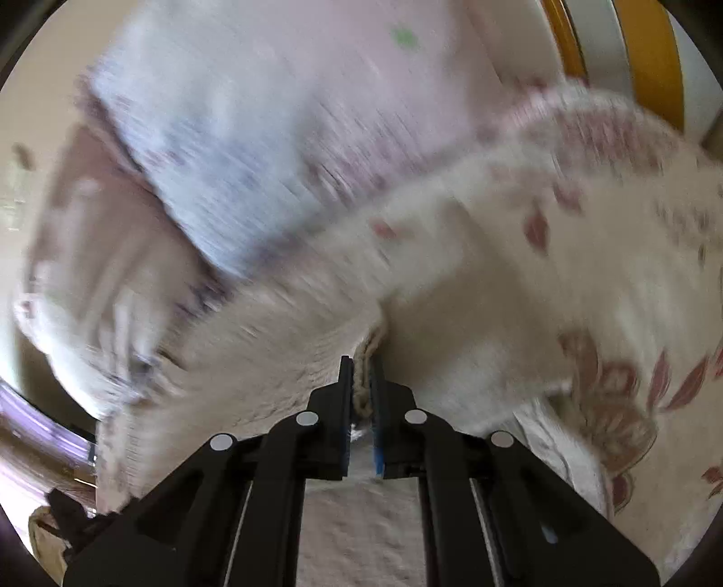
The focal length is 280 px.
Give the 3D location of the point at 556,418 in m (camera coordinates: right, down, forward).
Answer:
(0.088, 0.056, 0.094)

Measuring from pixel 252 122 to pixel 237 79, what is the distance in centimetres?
4.5

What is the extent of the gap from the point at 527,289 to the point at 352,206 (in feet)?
0.637

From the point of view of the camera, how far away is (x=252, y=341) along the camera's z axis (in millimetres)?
234

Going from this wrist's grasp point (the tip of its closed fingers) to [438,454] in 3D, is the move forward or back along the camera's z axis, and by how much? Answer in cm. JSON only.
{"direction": "back", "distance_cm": 6.7}

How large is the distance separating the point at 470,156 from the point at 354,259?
15.6 centimetres

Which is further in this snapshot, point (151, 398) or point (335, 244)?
point (151, 398)

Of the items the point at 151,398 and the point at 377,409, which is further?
the point at 151,398

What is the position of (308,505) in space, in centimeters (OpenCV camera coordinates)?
(-3.1, 12.5, 12.7)

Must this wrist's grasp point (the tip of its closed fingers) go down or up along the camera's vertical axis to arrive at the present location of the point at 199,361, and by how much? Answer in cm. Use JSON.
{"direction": "down", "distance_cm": 3.9}

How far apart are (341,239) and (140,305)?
25.9 cm

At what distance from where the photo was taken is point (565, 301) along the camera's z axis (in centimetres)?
12.3

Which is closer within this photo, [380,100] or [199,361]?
[380,100]

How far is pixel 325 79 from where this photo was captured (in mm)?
177

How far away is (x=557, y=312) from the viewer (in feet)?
0.404

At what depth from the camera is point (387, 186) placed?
0.872ft

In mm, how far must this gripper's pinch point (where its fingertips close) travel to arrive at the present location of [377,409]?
45

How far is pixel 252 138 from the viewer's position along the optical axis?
202 millimetres

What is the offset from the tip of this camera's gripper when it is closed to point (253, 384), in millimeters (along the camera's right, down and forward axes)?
(-87, 37, 74)

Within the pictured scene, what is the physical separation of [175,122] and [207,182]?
0.074 meters

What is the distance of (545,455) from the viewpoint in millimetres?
87

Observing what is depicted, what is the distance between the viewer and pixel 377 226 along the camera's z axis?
239 millimetres

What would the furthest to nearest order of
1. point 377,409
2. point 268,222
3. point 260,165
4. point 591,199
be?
point 268,222 > point 260,165 > point 591,199 > point 377,409

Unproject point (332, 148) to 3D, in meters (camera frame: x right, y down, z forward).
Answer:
(-0.025, -0.130, 0.223)

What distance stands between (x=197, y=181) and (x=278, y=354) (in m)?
0.186

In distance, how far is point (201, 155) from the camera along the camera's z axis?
0.206 metres

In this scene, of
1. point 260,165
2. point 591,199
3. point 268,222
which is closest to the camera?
point 591,199
